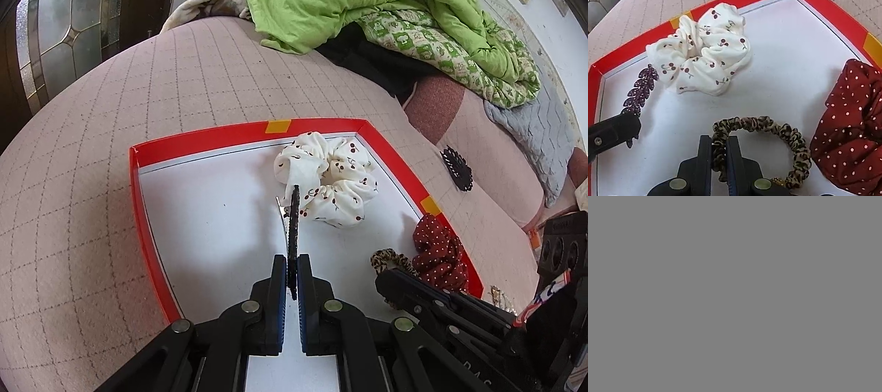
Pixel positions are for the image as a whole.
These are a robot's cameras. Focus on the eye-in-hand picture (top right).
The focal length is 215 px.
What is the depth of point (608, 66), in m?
0.240
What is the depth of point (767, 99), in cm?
15.6
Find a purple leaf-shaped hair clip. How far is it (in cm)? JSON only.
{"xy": [641, 93], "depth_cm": 16.5}
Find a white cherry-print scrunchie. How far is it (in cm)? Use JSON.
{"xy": [705, 55], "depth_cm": 16.3}
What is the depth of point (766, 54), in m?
0.182
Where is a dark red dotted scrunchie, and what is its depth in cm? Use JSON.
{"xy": [873, 146], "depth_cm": 8.3}
